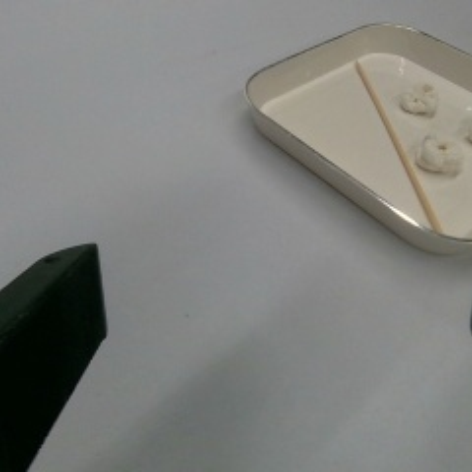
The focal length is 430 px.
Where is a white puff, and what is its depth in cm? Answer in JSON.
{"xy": [439, 160], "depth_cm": 21.2}
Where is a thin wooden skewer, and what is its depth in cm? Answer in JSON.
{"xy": [360, 71], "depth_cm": 27.7}
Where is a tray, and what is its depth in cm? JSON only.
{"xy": [311, 105], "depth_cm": 25.1}
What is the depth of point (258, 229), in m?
0.192
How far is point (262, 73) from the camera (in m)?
0.239
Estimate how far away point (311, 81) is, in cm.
26.6
